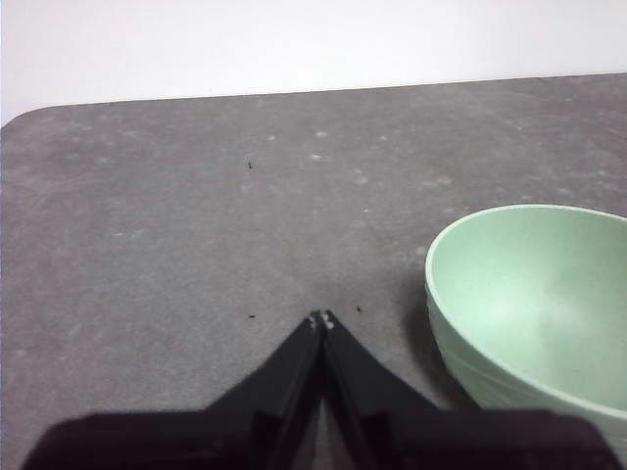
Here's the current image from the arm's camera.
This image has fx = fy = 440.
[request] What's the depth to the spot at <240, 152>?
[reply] 54.7 cm, roughly.
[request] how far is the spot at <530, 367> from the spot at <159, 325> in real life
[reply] They're about 23.3 cm apart.
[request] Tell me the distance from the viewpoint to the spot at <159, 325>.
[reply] Close to 29.9 cm.
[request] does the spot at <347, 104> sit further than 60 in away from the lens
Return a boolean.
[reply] False
